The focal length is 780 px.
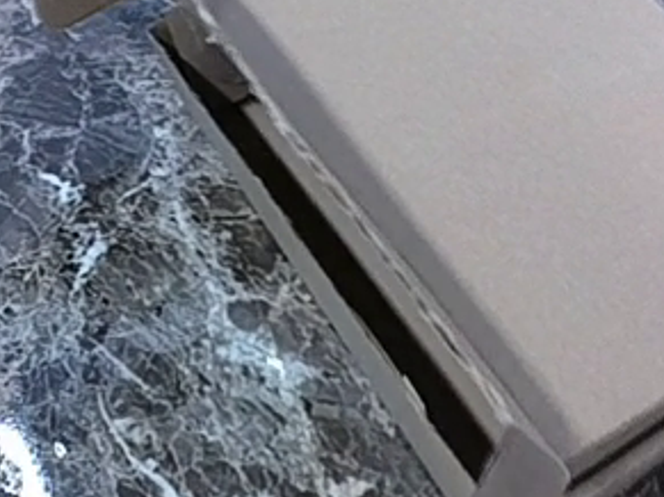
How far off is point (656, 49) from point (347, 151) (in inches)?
5.36

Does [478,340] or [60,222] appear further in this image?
[60,222]

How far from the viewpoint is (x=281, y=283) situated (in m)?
0.317

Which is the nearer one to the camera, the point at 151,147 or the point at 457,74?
the point at 457,74

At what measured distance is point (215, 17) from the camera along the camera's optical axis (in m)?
0.292

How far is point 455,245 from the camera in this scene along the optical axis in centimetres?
22.5

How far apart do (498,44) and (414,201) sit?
0.287 ft

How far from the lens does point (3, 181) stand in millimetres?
364

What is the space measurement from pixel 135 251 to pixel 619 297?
0.205 meters

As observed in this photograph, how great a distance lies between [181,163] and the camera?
35.9 centimetres

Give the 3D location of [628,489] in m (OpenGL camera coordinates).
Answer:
(0.108, -0.085, -0.259)

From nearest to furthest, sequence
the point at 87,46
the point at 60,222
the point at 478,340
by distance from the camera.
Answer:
the point at 478,340, the point at 60,222, the point at 87,46

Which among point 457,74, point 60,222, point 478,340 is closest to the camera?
point 478,340

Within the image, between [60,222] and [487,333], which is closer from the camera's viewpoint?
[487,333]

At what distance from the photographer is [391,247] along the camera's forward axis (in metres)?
0.213

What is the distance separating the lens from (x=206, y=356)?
0.301 m

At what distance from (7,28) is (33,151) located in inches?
4.54

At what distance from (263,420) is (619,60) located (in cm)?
19.2

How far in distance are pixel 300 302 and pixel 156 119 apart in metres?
0.131

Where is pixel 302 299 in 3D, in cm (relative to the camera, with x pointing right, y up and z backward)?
(-1.2, -2.1, -31.3)

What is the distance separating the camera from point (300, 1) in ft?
0.986

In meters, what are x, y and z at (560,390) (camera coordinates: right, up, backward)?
(0.060, -0.036, -0.196)

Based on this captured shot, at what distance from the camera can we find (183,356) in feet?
0.991
